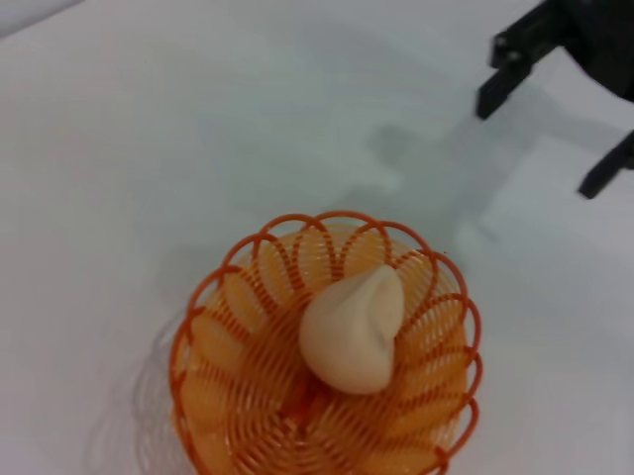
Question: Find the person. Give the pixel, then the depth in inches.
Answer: can't see any person

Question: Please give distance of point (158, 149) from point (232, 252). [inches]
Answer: 5.5 inches

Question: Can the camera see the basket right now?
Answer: yes

